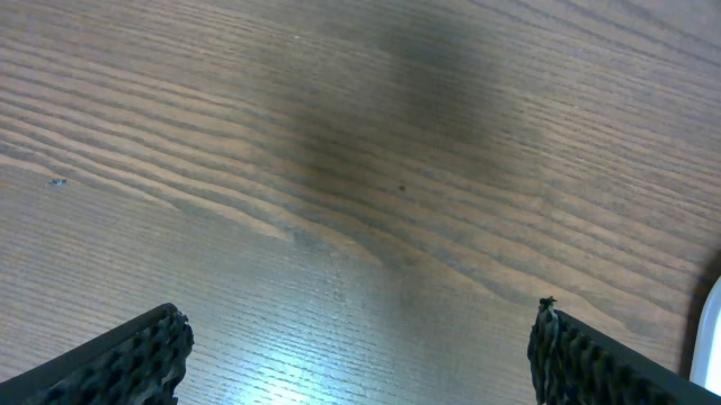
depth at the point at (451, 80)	25 centimeters.
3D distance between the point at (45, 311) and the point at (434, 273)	24 centimeters.
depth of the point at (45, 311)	23 centimeters.
